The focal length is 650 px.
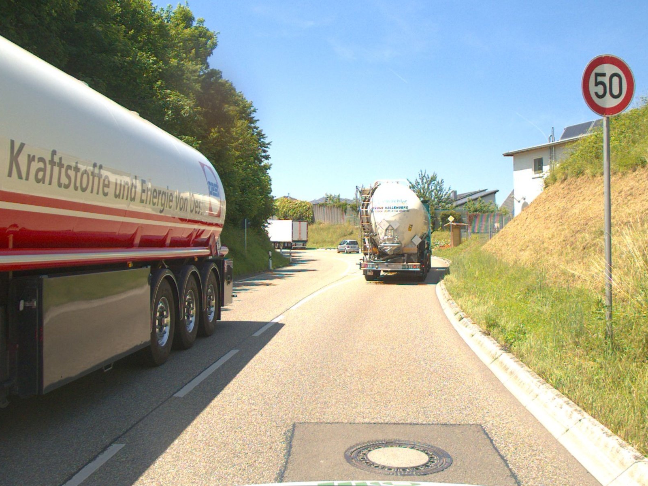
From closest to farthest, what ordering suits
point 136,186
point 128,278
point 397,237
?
point 128,278, point 136,186, point 397,237

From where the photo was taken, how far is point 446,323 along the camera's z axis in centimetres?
1244

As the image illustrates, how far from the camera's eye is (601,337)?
6895mm

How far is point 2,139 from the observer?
15.1ft

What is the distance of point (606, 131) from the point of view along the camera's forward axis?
25.5 meters

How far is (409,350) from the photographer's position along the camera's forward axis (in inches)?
368

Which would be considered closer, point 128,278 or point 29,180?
point 29,180

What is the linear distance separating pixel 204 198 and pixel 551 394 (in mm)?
6185

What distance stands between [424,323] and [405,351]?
3328 mm

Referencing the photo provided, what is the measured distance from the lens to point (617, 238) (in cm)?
1237

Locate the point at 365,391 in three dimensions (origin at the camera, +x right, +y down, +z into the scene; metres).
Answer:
(0.44, 1.47, 6.80)

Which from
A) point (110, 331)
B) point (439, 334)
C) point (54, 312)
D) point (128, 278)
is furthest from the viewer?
point (439, 334)

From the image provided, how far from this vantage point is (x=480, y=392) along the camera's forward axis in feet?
22.3

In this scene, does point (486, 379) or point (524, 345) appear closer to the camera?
point (486, 379)

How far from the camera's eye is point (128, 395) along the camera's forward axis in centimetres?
650

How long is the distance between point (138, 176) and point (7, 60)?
2445 mm

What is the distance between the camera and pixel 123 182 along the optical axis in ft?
22.5

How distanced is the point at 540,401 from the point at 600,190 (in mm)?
15315

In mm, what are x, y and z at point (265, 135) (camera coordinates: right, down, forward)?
(-5169, -9075, 57960)

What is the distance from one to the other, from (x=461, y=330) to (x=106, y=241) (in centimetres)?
647

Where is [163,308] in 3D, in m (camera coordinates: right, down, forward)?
(-1.95, 0.77, 8.01)

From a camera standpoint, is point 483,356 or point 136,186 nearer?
point 136,186

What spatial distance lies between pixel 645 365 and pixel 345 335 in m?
5.89
